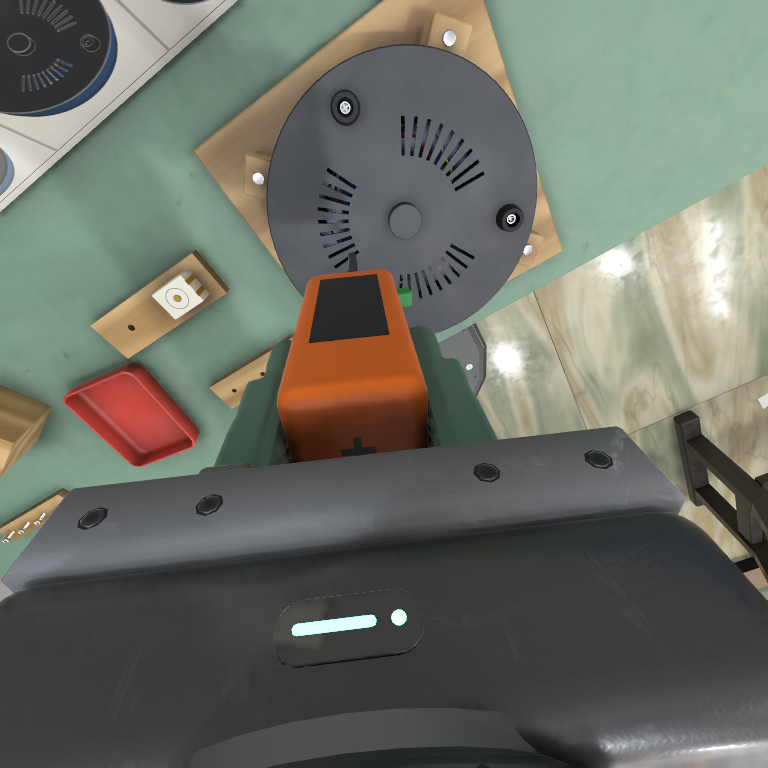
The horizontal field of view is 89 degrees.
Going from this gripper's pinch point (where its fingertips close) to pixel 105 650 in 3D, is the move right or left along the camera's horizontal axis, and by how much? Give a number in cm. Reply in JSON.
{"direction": "left", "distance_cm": 2.4}

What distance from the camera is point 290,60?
13.09 inches

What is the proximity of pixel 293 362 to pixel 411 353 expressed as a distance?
35 mm

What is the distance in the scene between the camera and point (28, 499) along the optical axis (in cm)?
58.5

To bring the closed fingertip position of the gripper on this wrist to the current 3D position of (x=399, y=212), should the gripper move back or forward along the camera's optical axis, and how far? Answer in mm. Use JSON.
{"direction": "forward", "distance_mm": 158}

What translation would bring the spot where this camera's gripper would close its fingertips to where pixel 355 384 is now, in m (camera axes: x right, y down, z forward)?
(0.004, 0.012, -0.059)

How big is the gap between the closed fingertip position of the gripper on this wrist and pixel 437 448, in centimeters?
9.1

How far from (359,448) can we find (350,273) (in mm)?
102

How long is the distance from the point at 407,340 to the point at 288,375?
0.04 meters

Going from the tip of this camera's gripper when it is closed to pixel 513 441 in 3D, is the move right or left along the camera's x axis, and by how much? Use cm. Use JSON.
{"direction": "right", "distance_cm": 3.7}

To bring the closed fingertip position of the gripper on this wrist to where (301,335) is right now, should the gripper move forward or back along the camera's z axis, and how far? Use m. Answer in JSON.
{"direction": "back", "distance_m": 0.031}

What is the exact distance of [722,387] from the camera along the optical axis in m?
1.65

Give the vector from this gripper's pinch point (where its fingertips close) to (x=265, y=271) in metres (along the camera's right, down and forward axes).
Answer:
(-0.118, -0.110, 0.265)

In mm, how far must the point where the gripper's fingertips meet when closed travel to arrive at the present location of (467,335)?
1013

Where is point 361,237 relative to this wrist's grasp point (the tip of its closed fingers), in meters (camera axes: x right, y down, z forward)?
(-0.008, -0.114, 0.175)

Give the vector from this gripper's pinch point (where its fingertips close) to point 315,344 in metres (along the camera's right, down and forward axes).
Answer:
(-0.010, 0.000, -0.038)

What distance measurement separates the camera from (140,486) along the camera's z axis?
0.249ft

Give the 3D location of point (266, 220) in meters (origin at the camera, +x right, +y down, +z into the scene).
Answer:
(-0.116, -0.162, 0.389)

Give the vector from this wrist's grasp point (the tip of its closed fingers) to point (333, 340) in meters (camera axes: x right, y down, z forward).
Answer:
(-0.004, -0.002, -0.037)

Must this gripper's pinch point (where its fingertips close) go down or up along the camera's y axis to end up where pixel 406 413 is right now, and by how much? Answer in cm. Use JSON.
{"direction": "down", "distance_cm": 2.0}
